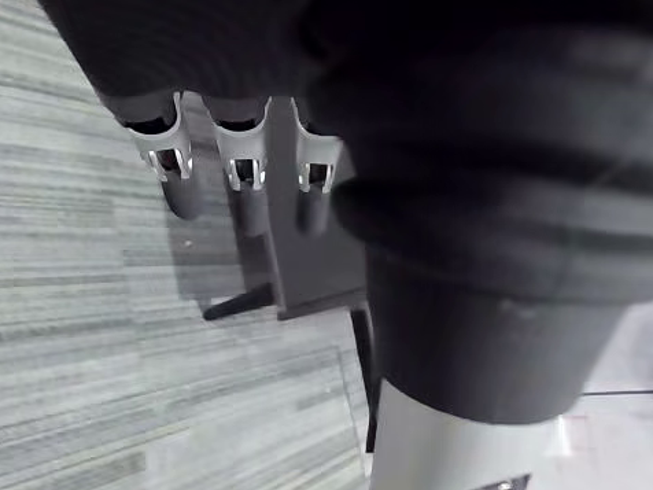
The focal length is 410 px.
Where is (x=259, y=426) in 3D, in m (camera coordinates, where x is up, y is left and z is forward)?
(-0.336, 0.124, 0.741)

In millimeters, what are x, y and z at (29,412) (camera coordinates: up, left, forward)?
(-212, 375, 512)

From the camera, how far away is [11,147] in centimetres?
58.9

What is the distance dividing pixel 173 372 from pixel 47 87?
1.531ft

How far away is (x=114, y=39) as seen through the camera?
0.069 m

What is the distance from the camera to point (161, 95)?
0.093 meters

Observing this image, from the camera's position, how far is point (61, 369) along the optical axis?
1.811 feet

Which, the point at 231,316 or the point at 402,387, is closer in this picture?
the point at 402,387

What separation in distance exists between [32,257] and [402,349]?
647 millimetres

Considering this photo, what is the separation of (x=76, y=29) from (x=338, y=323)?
94.4 cm

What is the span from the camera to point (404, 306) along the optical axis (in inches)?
2.45

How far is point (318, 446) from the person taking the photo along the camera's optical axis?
829 mm

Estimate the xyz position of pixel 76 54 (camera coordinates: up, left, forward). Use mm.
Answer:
(33, 44, 78)

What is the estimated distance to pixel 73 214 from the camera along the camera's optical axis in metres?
0.622

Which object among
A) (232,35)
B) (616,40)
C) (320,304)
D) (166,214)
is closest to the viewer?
(616,40)

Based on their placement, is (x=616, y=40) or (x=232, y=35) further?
(x=232, y=35)

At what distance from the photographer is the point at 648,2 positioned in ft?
0.133

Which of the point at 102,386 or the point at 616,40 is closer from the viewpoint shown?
the point at 616,40

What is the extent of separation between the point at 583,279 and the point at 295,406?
2.736ft

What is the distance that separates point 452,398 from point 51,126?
0.736 m

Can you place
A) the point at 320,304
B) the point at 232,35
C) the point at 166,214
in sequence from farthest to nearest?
the point at 166,214
the point at 320,304
the point at 232,35

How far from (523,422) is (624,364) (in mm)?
789

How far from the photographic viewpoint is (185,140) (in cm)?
13.9
